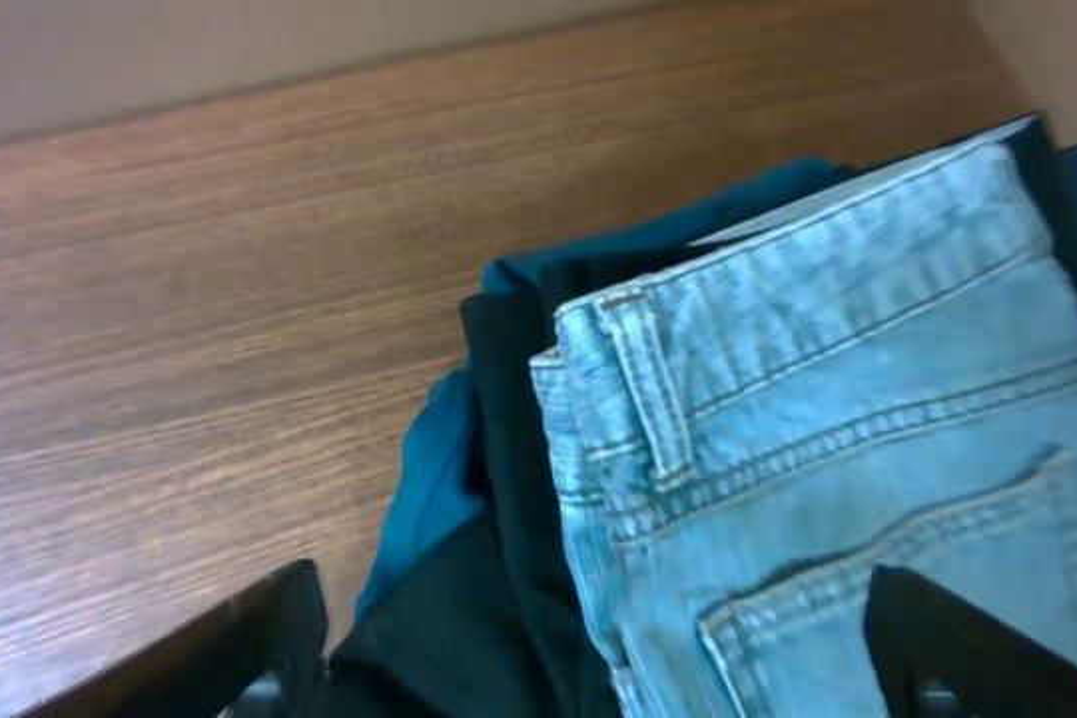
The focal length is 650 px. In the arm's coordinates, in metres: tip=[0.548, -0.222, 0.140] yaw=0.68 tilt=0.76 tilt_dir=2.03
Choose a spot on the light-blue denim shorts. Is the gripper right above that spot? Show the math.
Light-blue denim shorts: pixel (854, 417)
Going straight down, the gripper lands at: (537, 578)
Offset right in the picture ≈ 0.086 m
Offset up in the picture ≈ 0.045 m
Picture right, in the arm's axes = (cos(yaw), sin(yaw)) = (cos(0.68), sin(0.68)) = (0.778, 0.629)
Picture up, in the arm's axes = (-sin(yaw), cos(yaw)) = (-0.629, 0.778)
Move = offset right × picture right + offset up × picture up = 0.086 × (0.778, 0.629) + 0.045 × (-0.629, 0.778) = (0.039, 0.089) m
Goal = tip + move = (0.548, -0.222) + (0.039, 0.089) = (0.587, -0.133) m
Length of the move = √(0.039² + 0.089²) = 0.097 m
Lined up (within 0.02 m)? 0.097 ≥ 0.02, so no
